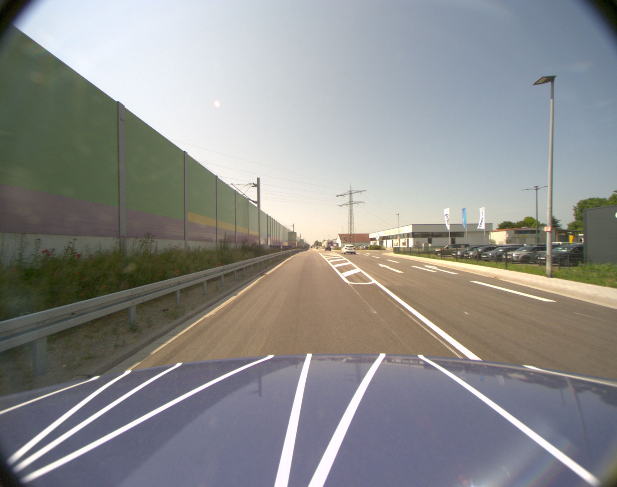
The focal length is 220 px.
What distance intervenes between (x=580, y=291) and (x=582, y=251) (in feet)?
40.0

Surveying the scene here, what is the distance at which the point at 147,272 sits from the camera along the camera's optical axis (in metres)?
6.27

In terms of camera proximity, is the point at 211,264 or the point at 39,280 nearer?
the point at 39,280

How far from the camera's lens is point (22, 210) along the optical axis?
4856mm

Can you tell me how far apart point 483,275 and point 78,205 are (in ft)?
55.0

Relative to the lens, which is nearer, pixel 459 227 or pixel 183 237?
pixel 183 237

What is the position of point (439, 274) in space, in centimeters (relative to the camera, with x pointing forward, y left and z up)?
(1257, -755, -165)

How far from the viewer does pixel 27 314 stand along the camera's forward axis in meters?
3.55

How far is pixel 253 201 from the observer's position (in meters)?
27.8

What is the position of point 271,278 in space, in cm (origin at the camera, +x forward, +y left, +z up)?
(1054, 189, -158)

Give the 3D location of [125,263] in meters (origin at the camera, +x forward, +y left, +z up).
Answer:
(6.05, 5.14, -0.48)

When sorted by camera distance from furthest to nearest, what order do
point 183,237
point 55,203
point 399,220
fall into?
point 399,220
point 183,237
point 55,203

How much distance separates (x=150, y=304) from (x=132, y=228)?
16.8 feet

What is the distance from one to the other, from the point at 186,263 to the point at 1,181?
14.8 ft

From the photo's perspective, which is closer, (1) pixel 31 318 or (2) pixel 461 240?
(1) pixel 31 318

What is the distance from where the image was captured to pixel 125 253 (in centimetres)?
746

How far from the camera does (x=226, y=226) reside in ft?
53.4

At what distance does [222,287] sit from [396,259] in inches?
818

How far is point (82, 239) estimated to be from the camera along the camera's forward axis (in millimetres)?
6121

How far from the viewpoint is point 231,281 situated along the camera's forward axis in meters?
9.86

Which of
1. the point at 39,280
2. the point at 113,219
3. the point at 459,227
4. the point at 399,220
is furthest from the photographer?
the point at 459,227

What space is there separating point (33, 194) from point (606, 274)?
1004 inches

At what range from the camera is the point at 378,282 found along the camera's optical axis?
9569mm
